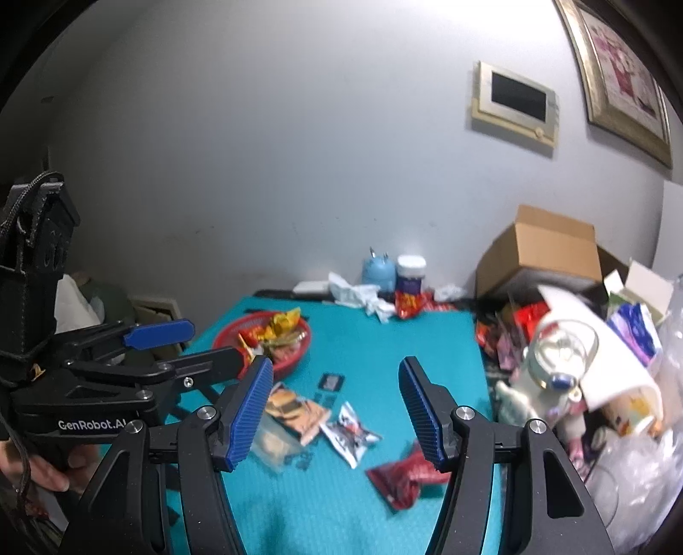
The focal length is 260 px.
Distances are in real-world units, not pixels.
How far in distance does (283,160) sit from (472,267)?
55.4cm

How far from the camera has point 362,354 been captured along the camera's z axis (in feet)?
1.55

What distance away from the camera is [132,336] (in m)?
0.15

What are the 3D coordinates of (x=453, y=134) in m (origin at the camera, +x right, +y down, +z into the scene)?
(0.269, -0.357, 0.478)

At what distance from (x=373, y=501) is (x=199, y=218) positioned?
2.738 ft

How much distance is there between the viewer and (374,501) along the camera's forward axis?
0.763 ft

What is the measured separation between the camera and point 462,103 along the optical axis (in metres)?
0.43

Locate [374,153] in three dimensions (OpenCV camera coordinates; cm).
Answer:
(8.8, -32.0, 54.5)

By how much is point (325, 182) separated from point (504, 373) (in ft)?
1.88

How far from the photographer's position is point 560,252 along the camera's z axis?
35.8cm

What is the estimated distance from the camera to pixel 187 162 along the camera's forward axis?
25.53 inches

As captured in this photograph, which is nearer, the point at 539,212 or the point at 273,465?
the point at 273,465

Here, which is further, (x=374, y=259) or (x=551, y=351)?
(x=374, y=259)

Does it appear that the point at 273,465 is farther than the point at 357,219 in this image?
No

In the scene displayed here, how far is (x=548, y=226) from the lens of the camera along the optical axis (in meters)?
0.37

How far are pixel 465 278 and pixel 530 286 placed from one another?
0.21 m

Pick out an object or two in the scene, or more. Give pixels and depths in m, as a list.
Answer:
- dark red packet (401, 474): 0.219 m
- red basket (295, 363): 0.427 m

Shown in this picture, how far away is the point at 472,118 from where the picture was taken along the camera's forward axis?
17.50 inches
